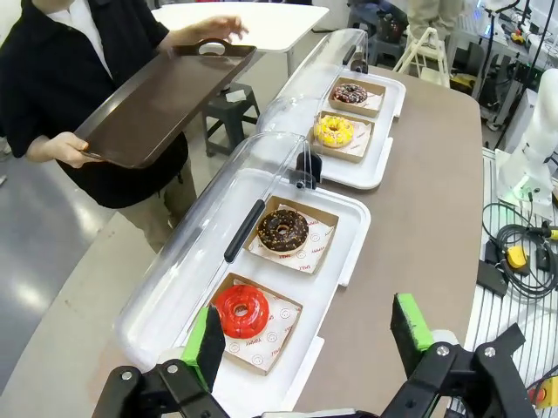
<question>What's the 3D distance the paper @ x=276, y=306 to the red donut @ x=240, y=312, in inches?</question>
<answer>2.5 inches.</answer>
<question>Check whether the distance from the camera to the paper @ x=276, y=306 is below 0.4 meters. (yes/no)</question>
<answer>No.</answer>
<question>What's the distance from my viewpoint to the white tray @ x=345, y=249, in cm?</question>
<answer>59.8 centimeters.</answer>
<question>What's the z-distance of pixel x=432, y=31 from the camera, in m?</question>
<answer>1.557 meters.</answer>
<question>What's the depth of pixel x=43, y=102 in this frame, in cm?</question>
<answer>46.8 centimeters.</answer>
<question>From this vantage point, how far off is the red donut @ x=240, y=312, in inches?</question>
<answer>20.3 inches.</answer>
